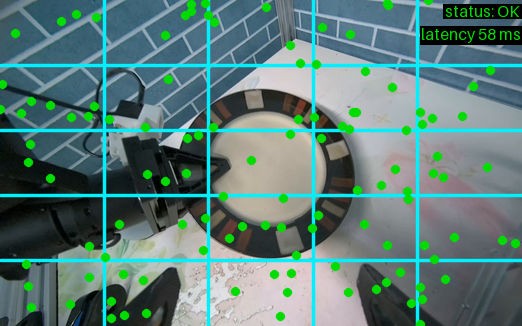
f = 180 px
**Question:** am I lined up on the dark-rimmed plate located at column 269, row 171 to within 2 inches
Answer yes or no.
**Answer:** Yes.

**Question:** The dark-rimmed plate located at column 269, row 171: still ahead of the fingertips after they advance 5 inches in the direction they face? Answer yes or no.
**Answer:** Yes.

